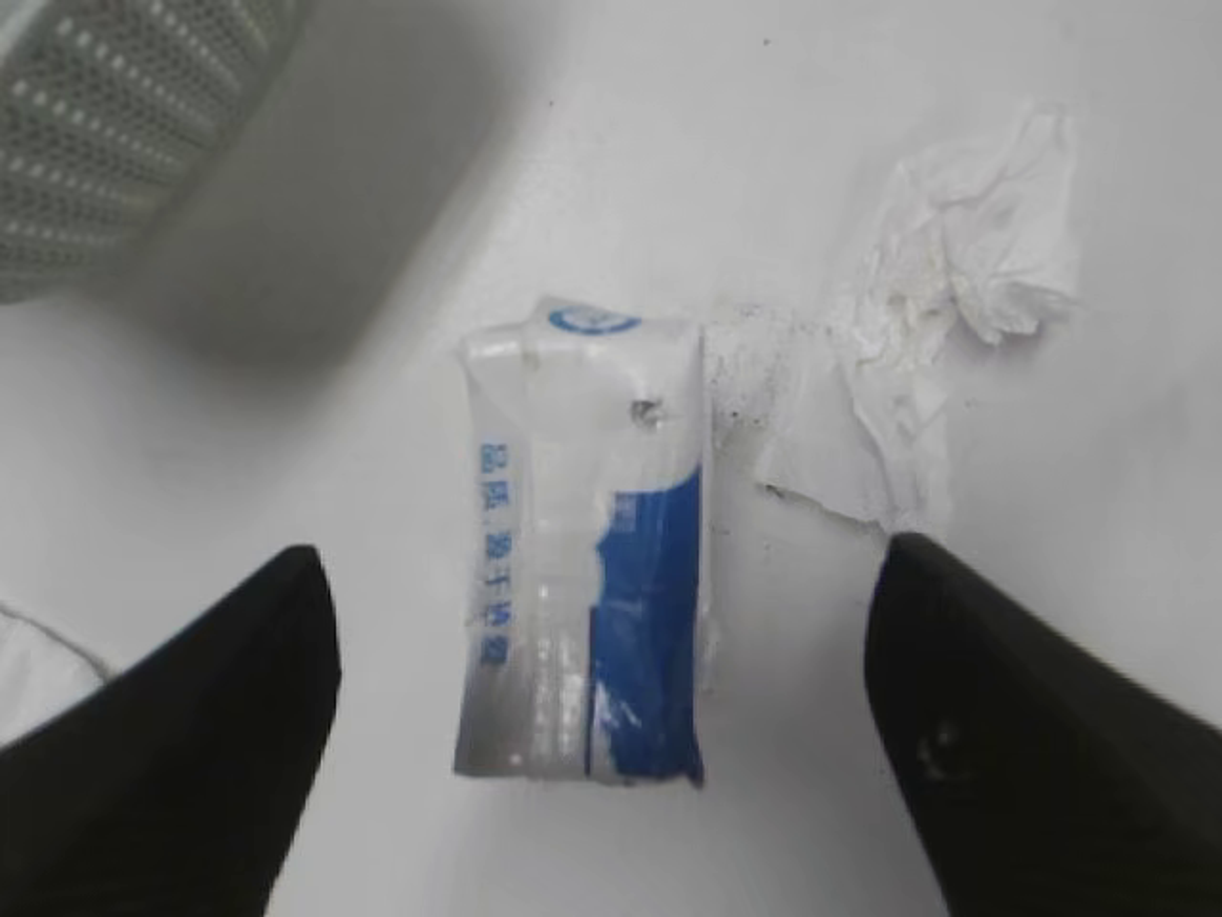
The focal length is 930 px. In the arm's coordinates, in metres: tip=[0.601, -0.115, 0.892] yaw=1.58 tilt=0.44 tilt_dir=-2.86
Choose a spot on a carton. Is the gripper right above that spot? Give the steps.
Carton: pixel (583, 612)
Where the gripper would land: (611, 608)
Offset right in the image ≈ -0.004 m
Offset up in the image ≈ 0.000 m
Image right, in the arm's axes = (cos(yaw), sin(yaw)) = (cos(1.58), sin(1.58)) = (-0.009, 1.000)
Image up, in the arm's axes = (-sin(yaw), cos(yaw)) = (-1.000, -0.009)
Move = offset right × image right + offset up × image up = -0.004 × (-0.009, 1.000) + 0.000 × (-1.000, -0.009) = (0.000, -0.004) m
New position = tip + move = (0.601, -0.115) + (0.000, -0.004) = (0.601, -0.119) m
Distance to move = √(0.000² + (-0.004)²) = 0.004 m
Lined up (within 0.02 m)? 0.004 < 0.02, so yes
